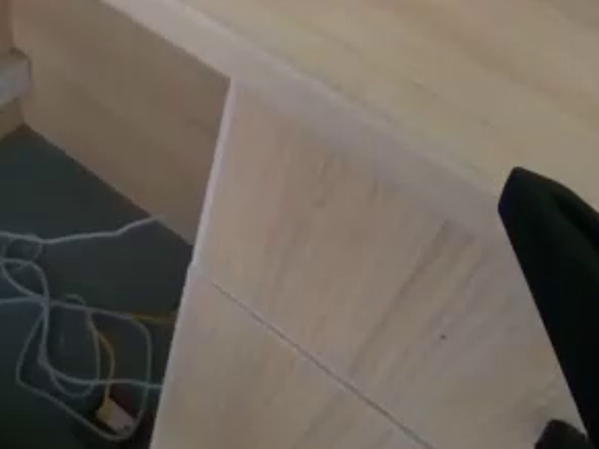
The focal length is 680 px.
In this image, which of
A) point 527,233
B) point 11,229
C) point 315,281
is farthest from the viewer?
point 11,229

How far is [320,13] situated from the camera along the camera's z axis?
23.2cm

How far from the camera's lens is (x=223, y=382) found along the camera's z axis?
0.387 meters

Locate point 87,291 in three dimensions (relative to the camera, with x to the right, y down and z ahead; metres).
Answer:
(-0.366, 0.116, 1.119)

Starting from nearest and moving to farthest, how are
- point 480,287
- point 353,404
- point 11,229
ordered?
point 480,287 < point 353,404 < point 11,229

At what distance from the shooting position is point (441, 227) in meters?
0.212

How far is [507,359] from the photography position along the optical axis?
0.770 feet

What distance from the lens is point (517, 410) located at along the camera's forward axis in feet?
0.822

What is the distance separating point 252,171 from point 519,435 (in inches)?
5.37

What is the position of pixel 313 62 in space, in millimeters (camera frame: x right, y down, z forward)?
(4, -51, 218)

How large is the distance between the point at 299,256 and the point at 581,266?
6.47 inches

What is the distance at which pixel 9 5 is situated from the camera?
1127 millimetres

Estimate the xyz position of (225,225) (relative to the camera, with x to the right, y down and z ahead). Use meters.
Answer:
(-0.032, 0.001, 0.277)

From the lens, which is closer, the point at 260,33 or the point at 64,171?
the point at 260,33

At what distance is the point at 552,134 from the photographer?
0.224 metres

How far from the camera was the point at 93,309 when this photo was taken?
3.627 feet

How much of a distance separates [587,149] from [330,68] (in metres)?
0.083

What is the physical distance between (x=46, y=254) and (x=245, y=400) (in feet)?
2.837

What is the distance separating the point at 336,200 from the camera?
228 mm

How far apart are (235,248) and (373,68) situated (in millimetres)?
99

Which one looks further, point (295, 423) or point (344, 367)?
point (295, 423)

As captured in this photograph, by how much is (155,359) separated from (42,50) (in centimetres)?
56.8

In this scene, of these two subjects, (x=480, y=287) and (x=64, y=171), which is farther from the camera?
(x=64, y=171)
